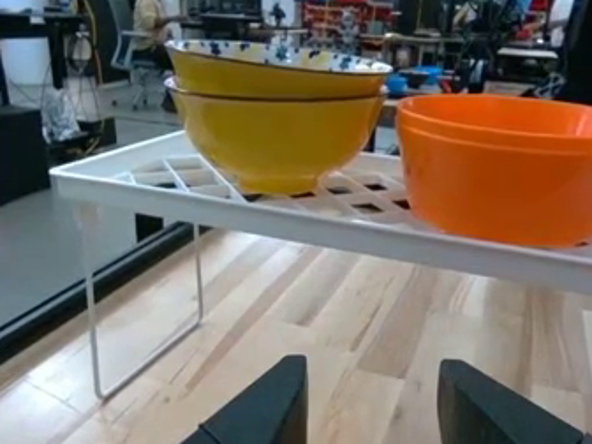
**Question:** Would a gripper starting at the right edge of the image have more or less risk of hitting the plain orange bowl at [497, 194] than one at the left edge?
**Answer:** more

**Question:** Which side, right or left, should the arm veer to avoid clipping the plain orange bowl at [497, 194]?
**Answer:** left

